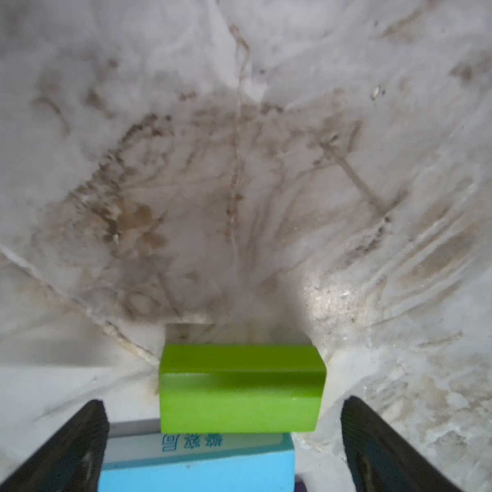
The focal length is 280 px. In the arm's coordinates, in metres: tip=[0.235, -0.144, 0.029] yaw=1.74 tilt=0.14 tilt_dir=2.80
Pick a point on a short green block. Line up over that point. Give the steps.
Short green block: pixel (240, 388)
Where the gripper would land: (223, 399)
Error right in the picture ≈ 0.006 m
Error up in the picture ≈ 0.004 m
Picture right, in the arm's axes = (cos(yaw), sin(yaw)) = (cos(1.74), sin(1.74)) = (-0.168, 0.986)
Picture up, in the arm's axes = (-sin(yaw), cos(yaw)) = (-0.986, -0.168)
Move = error right * picture right + error up * picture up = 0.006 * (-0.168, 0.986) + 0.004 * (-0.986, -0.168) = (-0.005, 0.005) m
New position = tip + move = (0.235, -0.144) + (-0.005, 0.005) = (0.230, -0.139) m
Distance to move = sqrt((-0.005)^2 + 0.005^2) = 0.007 m
Lined up to begin with (within 0.02 m)? 0.007 < 0.02, so yes
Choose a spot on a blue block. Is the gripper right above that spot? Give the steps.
Blue block: pixel (197, 469)
Where the gripper would land: (223, 399)
Error right in the picture ≈ -0.011 m
Error up in the picture ≈ -0.035 m
Picture right, in the arm's axes = (cos(yaw), sin(yaw)) = (cos(1.74), sin(1.74)) = (-0.168, 0.986)
Picture up, in the arm's axes = (-sin(yaw), cos(yaw)) = (-0.986, -0.168)
Move = error right * picture right + error up * picture up = -0.011 * (-0.168, 0.986) + (-0.035) * (-0.986, -0.168) = (0.036, -0.005) m
New position = tip + move = (0.235, -0.144) + (0.036, -0.005) = (0.271, -0.149) m
Distance to move = sqrt(0.036^2 + (-0.005)^2) = 0.036 m
Lined up (within 0.02 m)? 0.036 >= 0.02, so no
